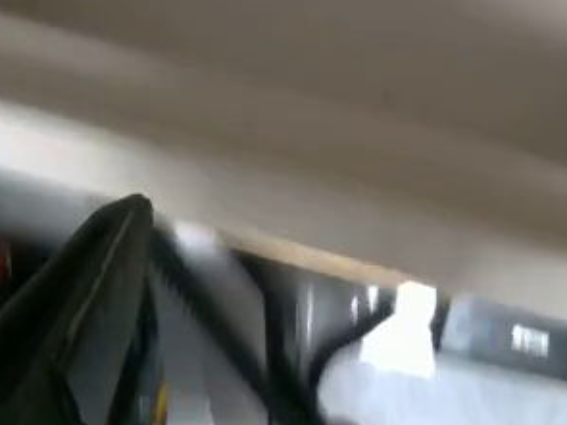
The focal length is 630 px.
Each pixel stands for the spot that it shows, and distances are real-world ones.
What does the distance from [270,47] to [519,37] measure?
132mm

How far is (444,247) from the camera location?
0.596 ft

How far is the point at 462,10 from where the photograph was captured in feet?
1.064

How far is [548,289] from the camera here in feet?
0.554

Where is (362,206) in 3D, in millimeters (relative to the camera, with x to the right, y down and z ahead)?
(24, -2, 186)

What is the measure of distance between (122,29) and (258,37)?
73mm

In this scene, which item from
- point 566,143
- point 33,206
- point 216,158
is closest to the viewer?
point 216,158

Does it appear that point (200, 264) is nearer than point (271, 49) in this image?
No

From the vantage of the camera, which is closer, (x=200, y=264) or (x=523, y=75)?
(x=523, y=75)

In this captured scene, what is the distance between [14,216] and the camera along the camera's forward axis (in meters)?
0.500

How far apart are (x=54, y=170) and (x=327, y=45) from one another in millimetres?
180

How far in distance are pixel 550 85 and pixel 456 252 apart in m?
0.186

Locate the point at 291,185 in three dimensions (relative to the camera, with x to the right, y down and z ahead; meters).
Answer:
(0.003, -0.008, 0.188)

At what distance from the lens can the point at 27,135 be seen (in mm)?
200

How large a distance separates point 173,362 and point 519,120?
33.9 cm

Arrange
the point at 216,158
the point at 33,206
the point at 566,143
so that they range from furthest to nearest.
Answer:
the point at 33,206 → the point at 566,143 → the point at 216,158

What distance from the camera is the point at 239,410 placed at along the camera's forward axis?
1.742 feet

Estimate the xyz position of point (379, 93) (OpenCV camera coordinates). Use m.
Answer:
(0.052, -0.064, 0.335)

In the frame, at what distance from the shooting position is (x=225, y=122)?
20.9 centimetres

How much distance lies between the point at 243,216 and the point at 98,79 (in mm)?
70

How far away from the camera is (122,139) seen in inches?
7.71

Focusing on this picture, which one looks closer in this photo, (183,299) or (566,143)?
(566,143)

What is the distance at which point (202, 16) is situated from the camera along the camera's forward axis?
342 millimetres
